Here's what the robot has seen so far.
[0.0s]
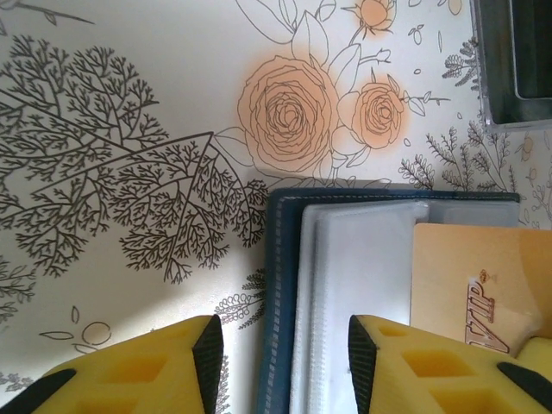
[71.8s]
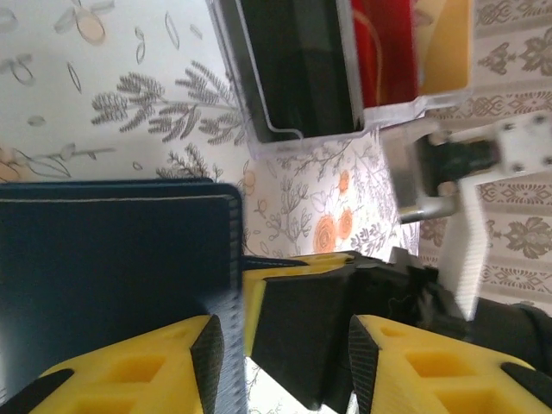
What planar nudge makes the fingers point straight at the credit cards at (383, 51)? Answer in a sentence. Getting the TCP in line with the credit cards at (383, 51) takes 4.9 centimetres to the right and 6.9 centimetres up.
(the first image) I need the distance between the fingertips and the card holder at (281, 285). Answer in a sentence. The gap from the gripper tips to the card holder at (281, 285) is around 2.3 centimetres.
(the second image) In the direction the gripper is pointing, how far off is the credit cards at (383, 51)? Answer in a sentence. The gripper's remaining advance to be level with the credit cards at (383, 51) is 11.3 centimetres.
